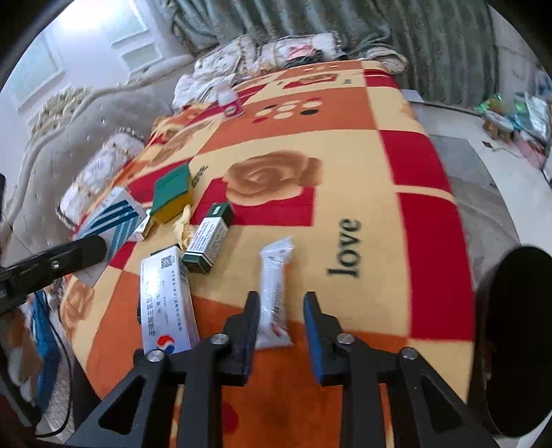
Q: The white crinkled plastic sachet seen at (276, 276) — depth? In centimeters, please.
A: 14.9 cm.
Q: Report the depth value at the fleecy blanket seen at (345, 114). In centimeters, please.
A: 29.7 cm.
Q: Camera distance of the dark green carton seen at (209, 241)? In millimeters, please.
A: 189 mm.
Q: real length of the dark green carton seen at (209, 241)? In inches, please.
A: 3.1 in.
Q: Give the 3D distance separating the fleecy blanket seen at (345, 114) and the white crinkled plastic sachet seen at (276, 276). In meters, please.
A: 0.307 m.
